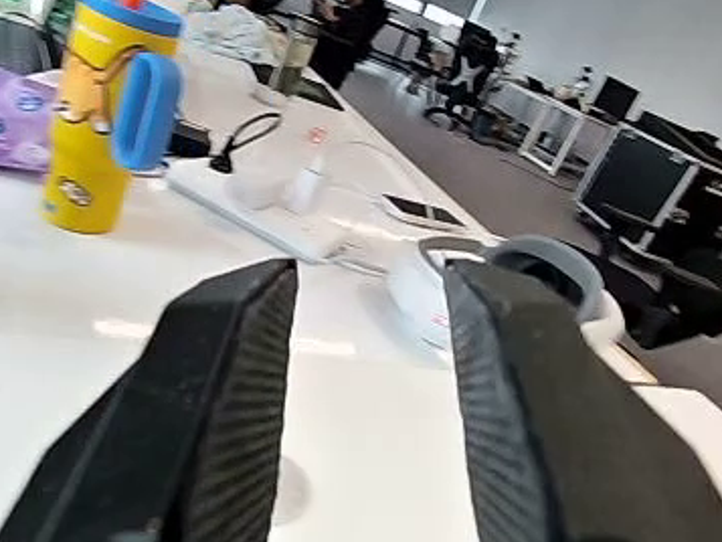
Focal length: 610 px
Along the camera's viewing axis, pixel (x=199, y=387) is 2.5 inches out.
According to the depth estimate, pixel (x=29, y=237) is 20.6 inches from the camera.
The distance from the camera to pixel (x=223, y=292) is 3.1 inches.
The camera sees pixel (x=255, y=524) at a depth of 2.8 inches.
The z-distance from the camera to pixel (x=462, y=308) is 3.3 inches.
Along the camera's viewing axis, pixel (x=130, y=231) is 23.6 inches out.
